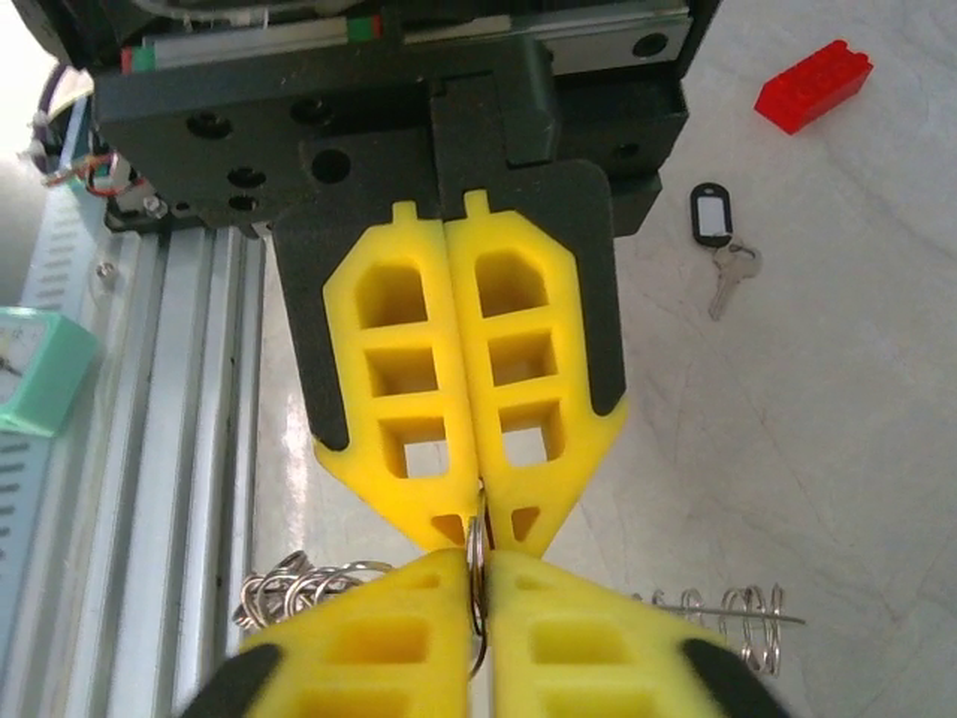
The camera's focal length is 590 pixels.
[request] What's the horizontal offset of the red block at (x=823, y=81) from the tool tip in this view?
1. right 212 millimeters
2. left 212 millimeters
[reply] 1
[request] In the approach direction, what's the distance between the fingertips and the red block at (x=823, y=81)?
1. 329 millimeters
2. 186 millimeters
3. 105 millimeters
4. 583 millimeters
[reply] 1
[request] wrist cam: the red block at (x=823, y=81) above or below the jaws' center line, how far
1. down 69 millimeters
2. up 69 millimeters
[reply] 2
